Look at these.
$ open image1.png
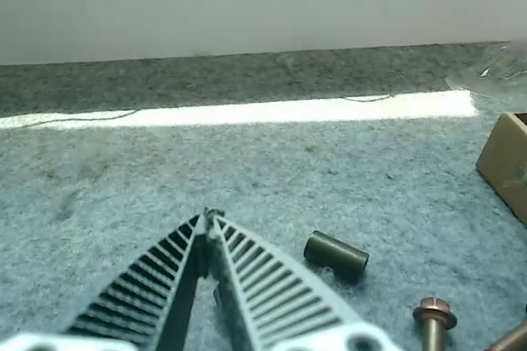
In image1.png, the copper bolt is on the right.
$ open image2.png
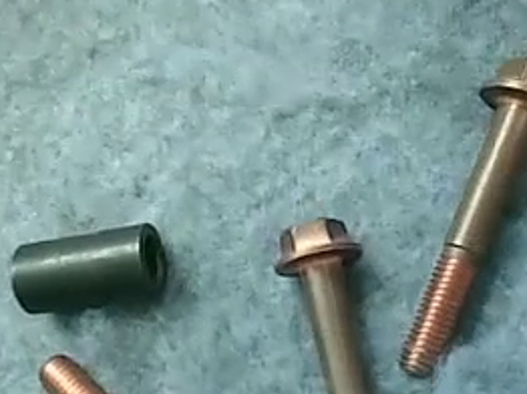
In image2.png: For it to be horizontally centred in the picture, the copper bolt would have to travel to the left.
